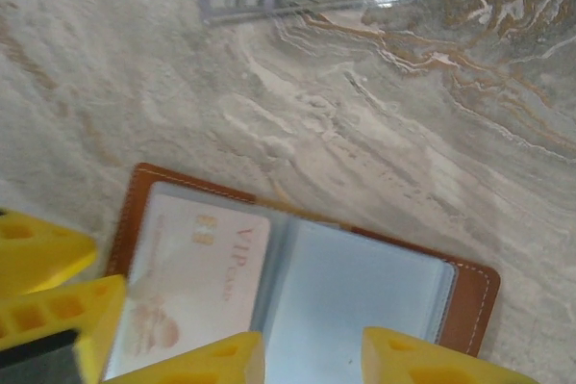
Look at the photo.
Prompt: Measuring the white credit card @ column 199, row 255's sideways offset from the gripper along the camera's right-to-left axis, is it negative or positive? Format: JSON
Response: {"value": "positive"}

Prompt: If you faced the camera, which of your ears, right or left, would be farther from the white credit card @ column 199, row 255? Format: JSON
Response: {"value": "left"}

